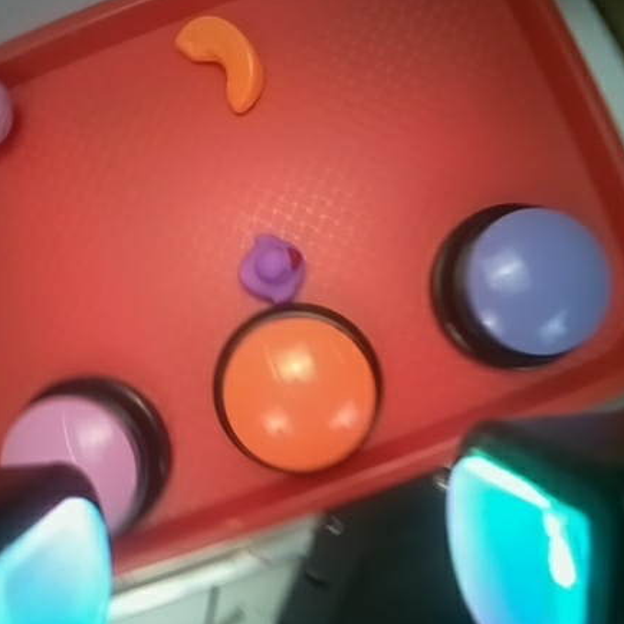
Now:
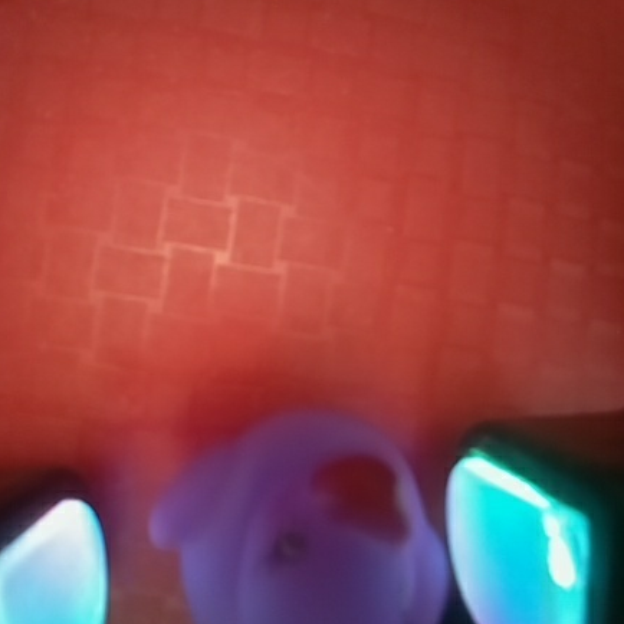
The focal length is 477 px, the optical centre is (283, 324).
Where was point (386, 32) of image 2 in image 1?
[343, 149]
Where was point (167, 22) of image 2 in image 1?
[284, 135]
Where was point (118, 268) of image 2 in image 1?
[255, 195]
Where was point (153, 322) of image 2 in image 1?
[259, 210]
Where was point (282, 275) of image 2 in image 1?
[295, 207]
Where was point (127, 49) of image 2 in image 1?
[272, 140]
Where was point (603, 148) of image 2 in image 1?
[402, 195]
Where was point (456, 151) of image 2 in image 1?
[353, 186]
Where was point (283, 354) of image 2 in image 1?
[289, 227]
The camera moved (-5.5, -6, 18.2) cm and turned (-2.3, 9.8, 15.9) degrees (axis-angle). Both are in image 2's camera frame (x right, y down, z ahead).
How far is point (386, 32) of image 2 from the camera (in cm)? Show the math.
Match in image 1: (343, 149)
Lens distortion: too large to triangulate
Estimated depth ≈ 7.2 cm
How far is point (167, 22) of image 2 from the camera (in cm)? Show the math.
Match in image 1: (284, 135)
Lens distortion: too large to triangulate
Estimated depth ≈ 6.8 cm
